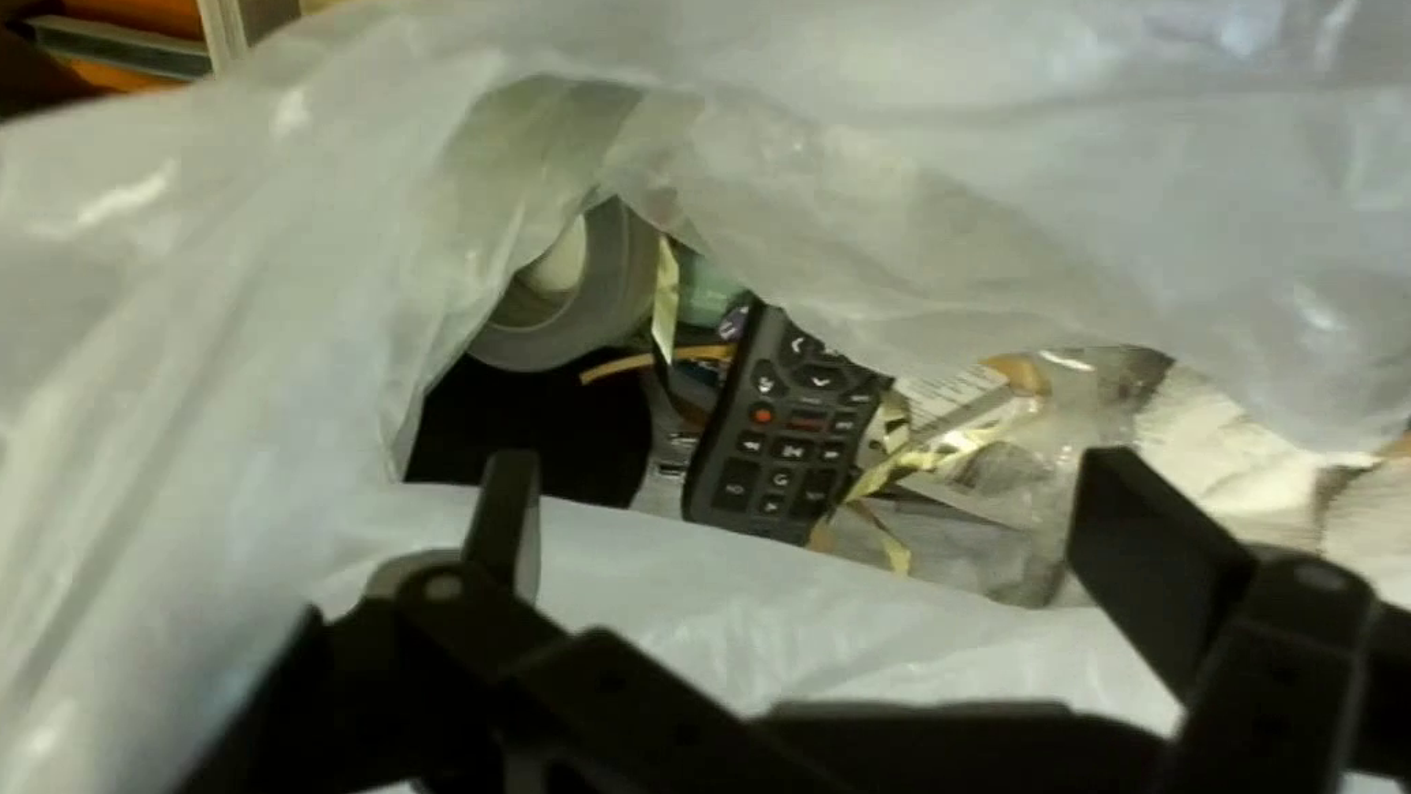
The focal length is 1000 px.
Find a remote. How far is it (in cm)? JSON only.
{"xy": [783, 435], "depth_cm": 29.5}
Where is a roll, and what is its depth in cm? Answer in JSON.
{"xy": [597, 306], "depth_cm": 27.6}
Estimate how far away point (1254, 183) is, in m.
0.155
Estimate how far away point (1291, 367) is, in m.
0.176
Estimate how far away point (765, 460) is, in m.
0.300
